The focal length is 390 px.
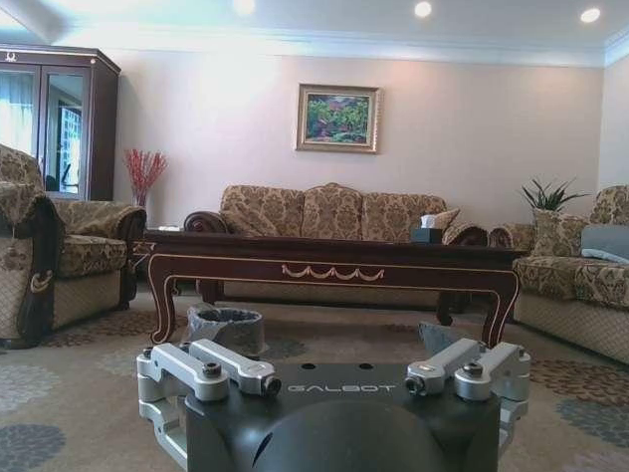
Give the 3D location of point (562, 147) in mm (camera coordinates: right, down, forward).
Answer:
(2422, -860, 3810)

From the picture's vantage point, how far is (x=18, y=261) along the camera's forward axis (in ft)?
4.677

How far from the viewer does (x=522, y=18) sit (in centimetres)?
347.0

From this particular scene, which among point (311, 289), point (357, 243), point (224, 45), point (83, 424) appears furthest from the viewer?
point (224, 45)

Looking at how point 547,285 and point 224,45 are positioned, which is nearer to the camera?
point 547,285

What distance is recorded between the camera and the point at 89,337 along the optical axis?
5.816 feet

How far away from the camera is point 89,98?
11.108ft

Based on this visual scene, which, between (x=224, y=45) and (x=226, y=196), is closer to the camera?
(x=226, y=196)

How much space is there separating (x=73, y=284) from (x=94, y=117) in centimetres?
219.0

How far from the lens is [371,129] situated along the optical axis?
379.9 cm

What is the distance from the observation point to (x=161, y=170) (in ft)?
12.367

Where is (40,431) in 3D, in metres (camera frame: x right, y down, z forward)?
(-0.682, 0.487, 0.946)

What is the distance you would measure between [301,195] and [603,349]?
2467mm

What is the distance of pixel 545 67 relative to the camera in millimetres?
3839

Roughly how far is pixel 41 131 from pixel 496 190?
13.847 ft

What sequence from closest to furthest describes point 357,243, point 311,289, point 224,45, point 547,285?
point 357,243 → point 547,285 → point 311,289 → point 224,45

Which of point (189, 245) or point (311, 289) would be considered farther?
point (311, 289)

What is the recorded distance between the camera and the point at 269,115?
381.5cm

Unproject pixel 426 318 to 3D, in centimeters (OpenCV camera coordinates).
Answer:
(73.3, 53.8, 255.4)

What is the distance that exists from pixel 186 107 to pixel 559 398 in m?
3.726

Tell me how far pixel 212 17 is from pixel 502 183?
3177 millimetres

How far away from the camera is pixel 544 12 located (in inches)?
132.92

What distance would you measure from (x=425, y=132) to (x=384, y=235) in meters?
1.171
